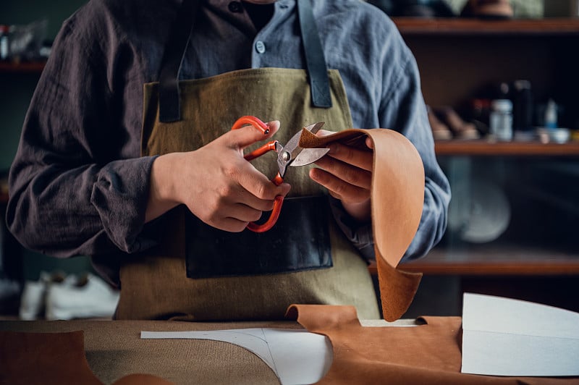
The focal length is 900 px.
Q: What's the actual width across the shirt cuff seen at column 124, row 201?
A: roughly 0.3 ft
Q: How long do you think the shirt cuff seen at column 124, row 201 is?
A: roughly 0.4 ft
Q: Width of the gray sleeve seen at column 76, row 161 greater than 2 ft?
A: no
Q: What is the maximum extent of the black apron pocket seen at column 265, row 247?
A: roughly 0.7 ft
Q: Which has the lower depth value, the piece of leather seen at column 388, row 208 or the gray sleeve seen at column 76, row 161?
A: the piece of leather
